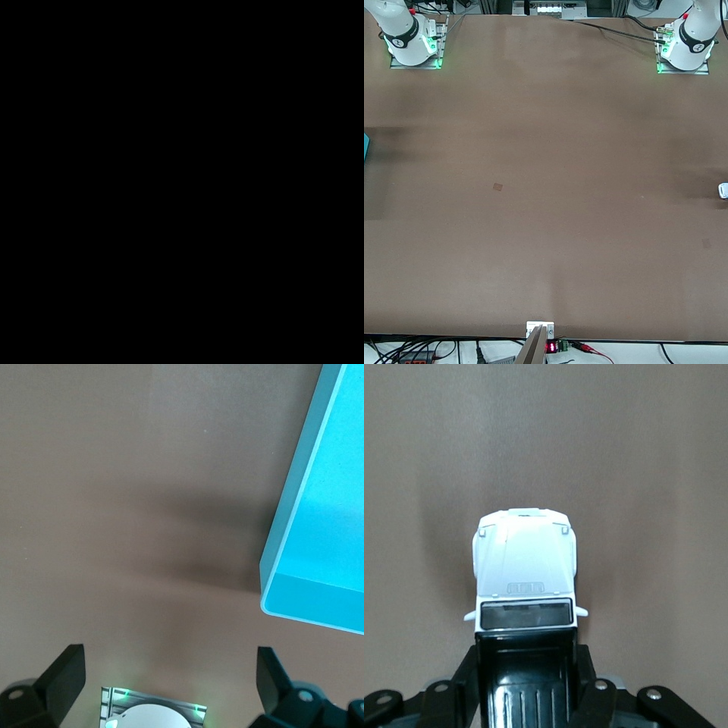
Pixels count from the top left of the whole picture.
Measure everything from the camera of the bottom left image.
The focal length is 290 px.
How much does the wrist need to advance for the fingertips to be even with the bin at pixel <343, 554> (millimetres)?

242 millimetres

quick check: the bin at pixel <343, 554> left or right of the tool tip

right

